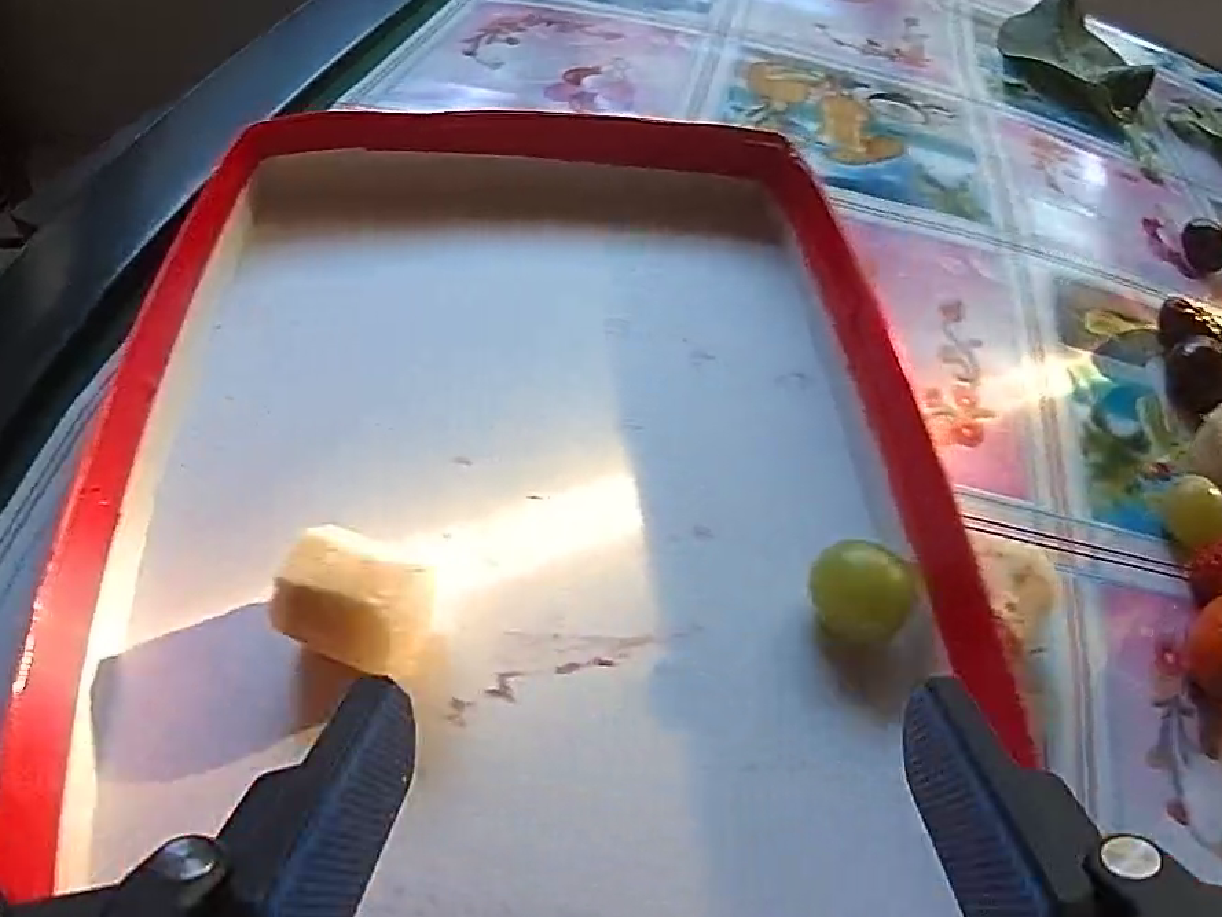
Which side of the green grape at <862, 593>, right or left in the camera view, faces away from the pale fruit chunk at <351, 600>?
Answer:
right
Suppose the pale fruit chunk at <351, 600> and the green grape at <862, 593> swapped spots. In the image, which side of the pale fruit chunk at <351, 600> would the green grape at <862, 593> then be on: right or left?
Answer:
left
